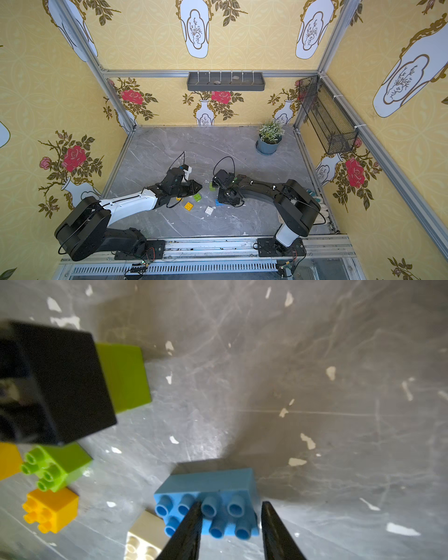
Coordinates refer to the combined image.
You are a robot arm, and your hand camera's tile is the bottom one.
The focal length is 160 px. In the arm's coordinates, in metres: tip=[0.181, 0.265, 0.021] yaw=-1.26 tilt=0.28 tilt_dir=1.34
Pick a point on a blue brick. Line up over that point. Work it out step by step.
Blue brick: pixel (208, 493)
Where the gripper would land: (229, 510)
Gap right in the image ~ -0.012 m
Gap up in the image ~ 0.012 m
Image right, in the arm's axes = (cos(yaw), sin(yaw)) = (cos(-1.26), sin(-1.26)) = (0.306, -0.952)
Image up, in the arm's axes = (-sin(yaw), cos(yaw)) = (0.952, 0.306)
Move = gap right * image right + gap up * image up = -0.012 * (0.306, -0.952) + 0.012 * (0.952, 0.306) = (0.008, 0.015) m
Goal = tip + move = (0.181, 0.265) + (0.008, 0.015) = (0.189, 0.280) m
Distance to move = sqrt(0.008**2 + 0.015**2) = 0.017 m
Lined up already (within 0.02 m)? 0.017 < 0.02, so yes
